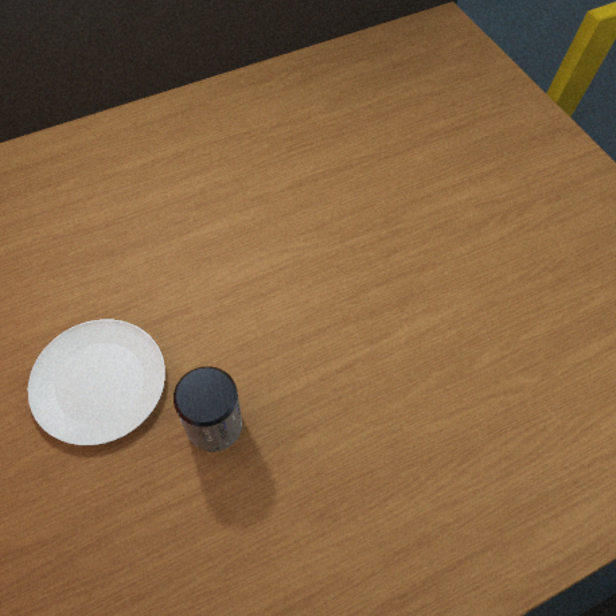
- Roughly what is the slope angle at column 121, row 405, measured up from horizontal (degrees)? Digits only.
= 1
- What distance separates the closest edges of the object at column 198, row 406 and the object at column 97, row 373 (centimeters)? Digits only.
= 4.1
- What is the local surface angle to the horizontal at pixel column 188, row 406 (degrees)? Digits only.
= 1
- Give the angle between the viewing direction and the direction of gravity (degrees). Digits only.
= 30
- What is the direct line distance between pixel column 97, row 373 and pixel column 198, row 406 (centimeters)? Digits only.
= 20.9
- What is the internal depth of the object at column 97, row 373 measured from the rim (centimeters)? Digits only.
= 1.3
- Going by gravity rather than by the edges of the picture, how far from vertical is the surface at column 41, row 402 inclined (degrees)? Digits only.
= 67
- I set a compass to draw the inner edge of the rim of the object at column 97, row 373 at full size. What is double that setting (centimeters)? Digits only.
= 17.7
